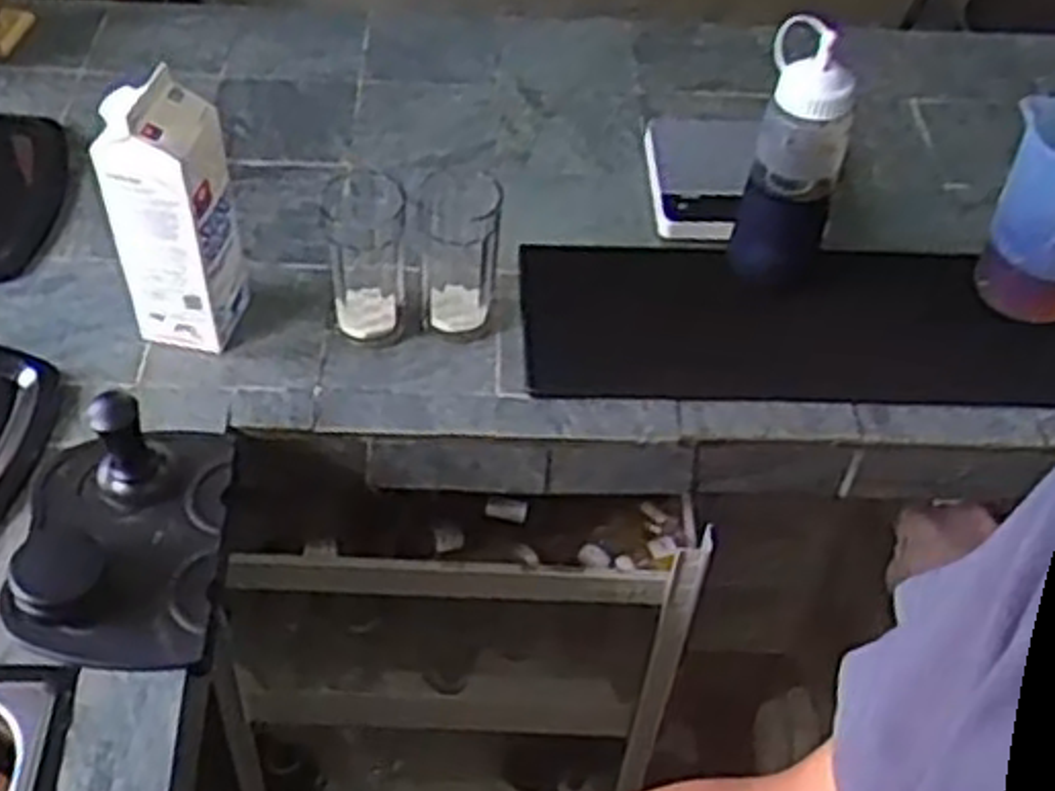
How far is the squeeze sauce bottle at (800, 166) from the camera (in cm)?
99.7
